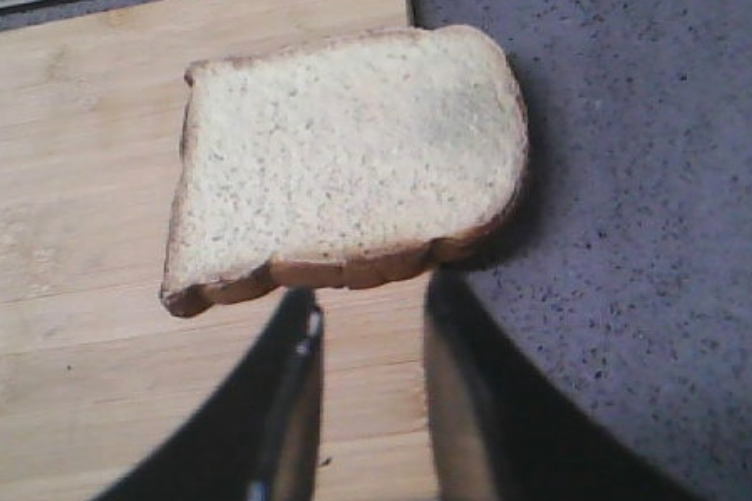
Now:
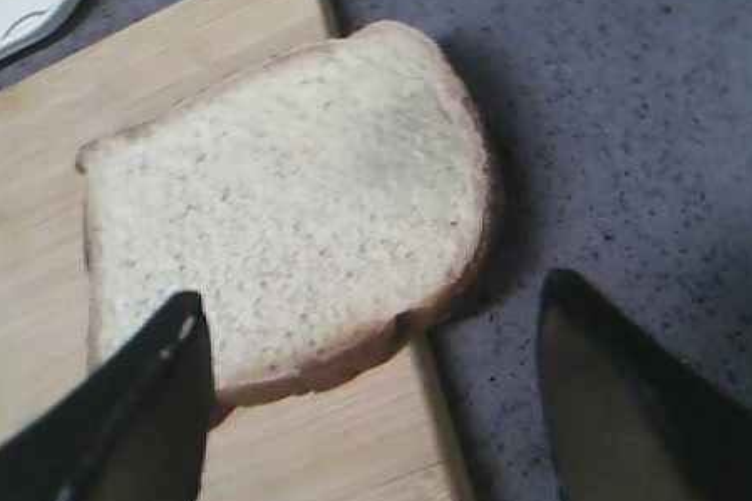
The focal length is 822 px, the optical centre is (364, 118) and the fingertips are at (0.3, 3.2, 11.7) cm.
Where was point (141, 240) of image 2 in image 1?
[232, 142]
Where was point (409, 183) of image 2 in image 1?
[462, 148]
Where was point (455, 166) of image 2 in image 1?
[501, 143]
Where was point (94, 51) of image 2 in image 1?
out of view
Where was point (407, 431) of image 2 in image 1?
[415, 331]
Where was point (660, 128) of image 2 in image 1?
[659, 164]
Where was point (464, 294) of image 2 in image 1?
[488, 238]
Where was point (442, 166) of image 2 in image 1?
[491, 141]
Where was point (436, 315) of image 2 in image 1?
[461, 250]
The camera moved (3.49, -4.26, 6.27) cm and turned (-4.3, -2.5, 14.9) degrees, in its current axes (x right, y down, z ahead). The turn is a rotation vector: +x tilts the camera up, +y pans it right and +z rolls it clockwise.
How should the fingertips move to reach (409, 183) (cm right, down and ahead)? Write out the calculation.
Same point in image 1: (462, 148)
Lens distortion: small
Corrected for the turn = (462, 148) rotated by (4.3, 2.5, -14.9) degrees = (495, 56)
Shift in y = 56 - 183 = -127 px
Pixels from centre = 56 - 118 = -62 px
Depth = (focal length · move down - pixels from centre · move ahead) / shift = (822 · (-4.26) - (-62) · 6.27) / (-127) = (-3501.72 - (-388.74)) / (-127) = -3112.98 / (-127) = 24.5 cm
Right of the camera = (x - centre x) · depth / focal length = (409 - 364) · 24.5 / 822 = 1.3 cm
Down from the camera = (y - centre y) · depth / focal length = (183 - 118) · 24.5 / 822 = 1.9 cm
From the fingertips = (right, down, depth) - fingertips = (1.3, 1.9, 24.5) - (0.3, 3.2, 11.7) = (1.0, -1.3, 12.8) cm
Between the fingers? no
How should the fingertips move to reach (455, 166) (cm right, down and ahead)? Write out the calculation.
Same point in image 1: (501, 143)
Lens distortion: small
Corrected for the turn = (501, 143) rotated by (4.3, 2.5, -14.9) degrees = (532, 41)
Shift in y = 41 - 166 = -125 px
Pixels from centre = 41 - 118 = -77 px
Depth = (focal length · move down - pixels from centre · move ahead) / shift = (822 · (-4.26) - (-77) · 6.27) / (-125) = (-3501.72 - (-482.79)) / (-125) = -3018.93 / (-125) = 24.2 cm
Right of the camera = (x - centre x) · depth / focal length = (455 - 364) · 24.2 / 822 = 2.7 cm
Down from the camera = (y - centre y) · depth / focal length = (166 - 118) · 24.2 / 822 = 1.4 cm
From the fingertips = (right, down, depth) - fingertips = (2.7, 1.4, 24.2) - (0.3, 3.2, 11.7) = (2.4, -1.8, 12.5) cm
Between the fingers? no
